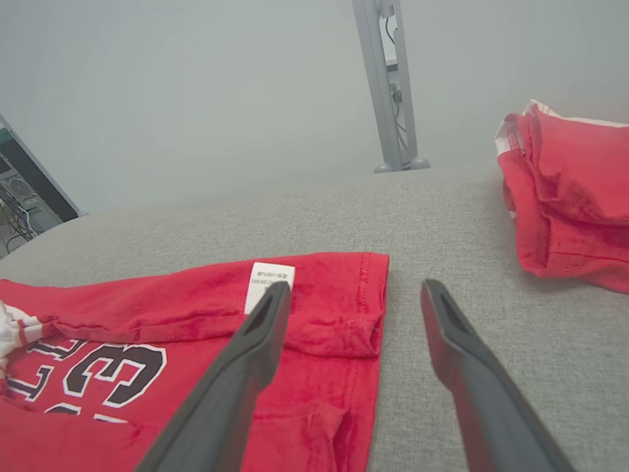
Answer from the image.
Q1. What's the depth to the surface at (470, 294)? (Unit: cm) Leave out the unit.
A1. 18.0

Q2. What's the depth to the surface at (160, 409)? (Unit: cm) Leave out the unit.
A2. 18.6

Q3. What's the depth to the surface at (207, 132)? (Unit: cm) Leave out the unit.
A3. 73.5

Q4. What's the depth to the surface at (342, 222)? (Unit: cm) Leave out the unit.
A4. 29.0

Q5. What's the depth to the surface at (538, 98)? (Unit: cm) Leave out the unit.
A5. 49.1

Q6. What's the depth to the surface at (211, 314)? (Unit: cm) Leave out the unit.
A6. 21.5

